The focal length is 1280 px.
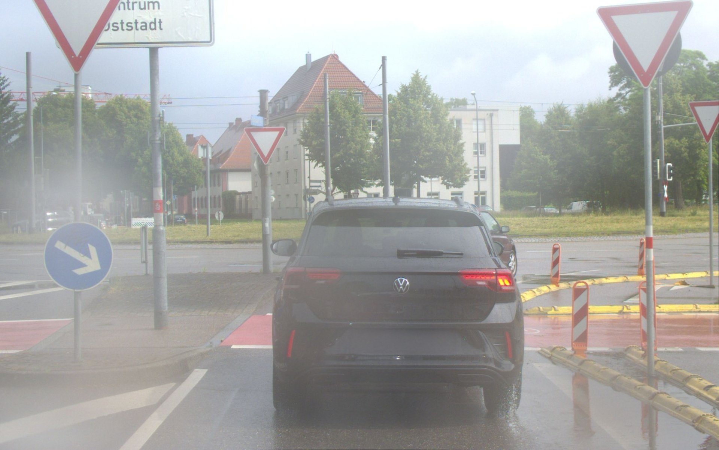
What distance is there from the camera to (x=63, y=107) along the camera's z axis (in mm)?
15107

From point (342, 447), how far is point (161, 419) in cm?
138

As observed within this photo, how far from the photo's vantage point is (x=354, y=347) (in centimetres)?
836

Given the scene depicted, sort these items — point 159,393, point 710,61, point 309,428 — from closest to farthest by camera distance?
point 309,428, point 159,393, point 710,61

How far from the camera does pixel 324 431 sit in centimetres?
835

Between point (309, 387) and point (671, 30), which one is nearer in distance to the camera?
point (309, 387)

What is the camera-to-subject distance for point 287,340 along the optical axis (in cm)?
841

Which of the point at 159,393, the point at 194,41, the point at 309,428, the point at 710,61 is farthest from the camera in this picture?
the point at 194,41

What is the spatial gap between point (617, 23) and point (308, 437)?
4.97 metres

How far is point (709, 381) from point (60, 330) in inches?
339

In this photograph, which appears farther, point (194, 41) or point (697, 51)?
point (194, 41)

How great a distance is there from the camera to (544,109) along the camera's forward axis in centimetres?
1134

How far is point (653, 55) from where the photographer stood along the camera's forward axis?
11.1m

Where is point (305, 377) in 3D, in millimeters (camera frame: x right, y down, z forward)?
(-337, 1017, 8407)

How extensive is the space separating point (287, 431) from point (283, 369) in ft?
1.31

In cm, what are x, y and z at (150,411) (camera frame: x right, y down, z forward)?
(-146, 134, 908)

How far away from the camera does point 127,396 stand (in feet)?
35.6

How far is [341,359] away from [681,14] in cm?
469

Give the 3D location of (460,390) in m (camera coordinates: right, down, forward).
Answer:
(0.67, 1.10, 8.38)

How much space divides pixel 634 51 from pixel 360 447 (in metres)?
4.78

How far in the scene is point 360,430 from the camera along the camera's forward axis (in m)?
8.37

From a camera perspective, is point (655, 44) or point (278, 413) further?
point (655, 44)

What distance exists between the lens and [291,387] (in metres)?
8.39
